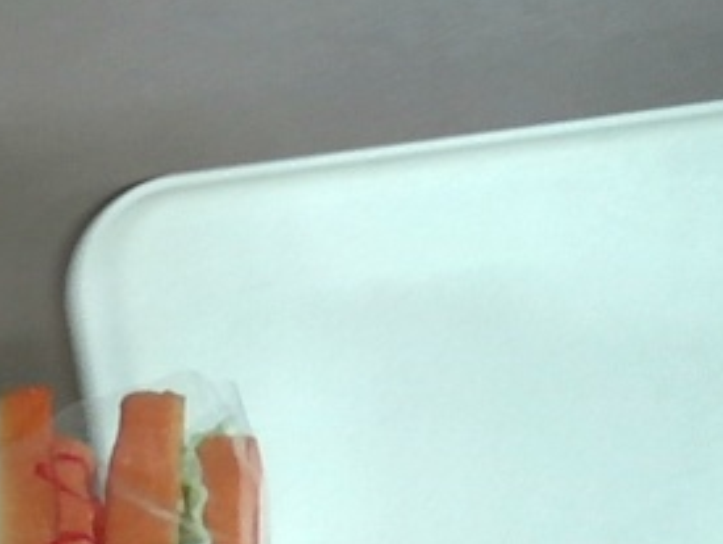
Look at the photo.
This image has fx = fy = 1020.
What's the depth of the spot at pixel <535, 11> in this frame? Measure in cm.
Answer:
31.9
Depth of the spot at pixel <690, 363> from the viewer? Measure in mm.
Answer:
353
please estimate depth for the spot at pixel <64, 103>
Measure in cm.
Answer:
29.3
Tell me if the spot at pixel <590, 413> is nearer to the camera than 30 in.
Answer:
yes
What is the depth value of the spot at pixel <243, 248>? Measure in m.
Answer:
0.311
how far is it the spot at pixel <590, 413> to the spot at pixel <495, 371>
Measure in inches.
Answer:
1.4
